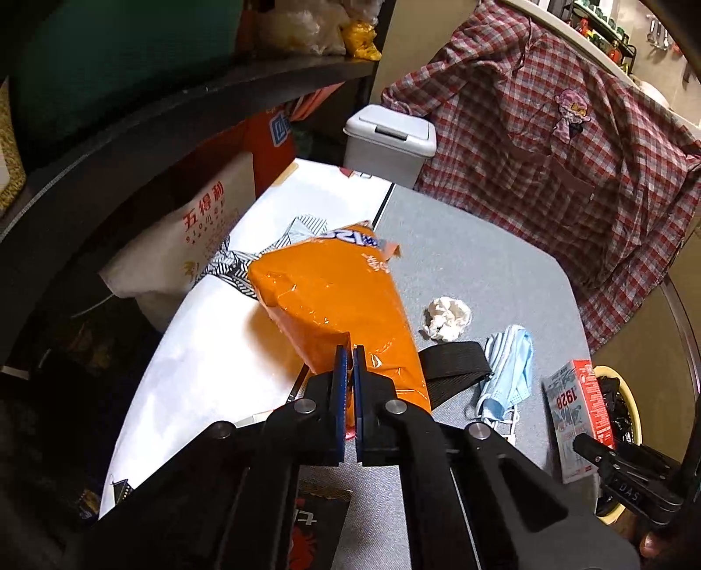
**Question:** is there an orange snack bag here
**Answer:** yes

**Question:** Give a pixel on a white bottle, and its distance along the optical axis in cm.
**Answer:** I don't see the white bottle anywhere in the frame.

